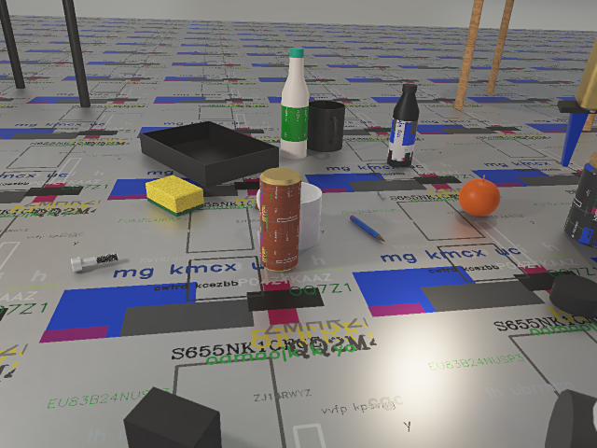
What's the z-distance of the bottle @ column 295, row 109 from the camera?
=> 39.3 inches
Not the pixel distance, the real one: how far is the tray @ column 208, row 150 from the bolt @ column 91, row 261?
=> 19.9 inches
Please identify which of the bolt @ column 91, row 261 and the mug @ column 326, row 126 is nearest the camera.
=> The bolt
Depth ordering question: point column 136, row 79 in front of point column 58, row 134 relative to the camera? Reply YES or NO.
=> NO
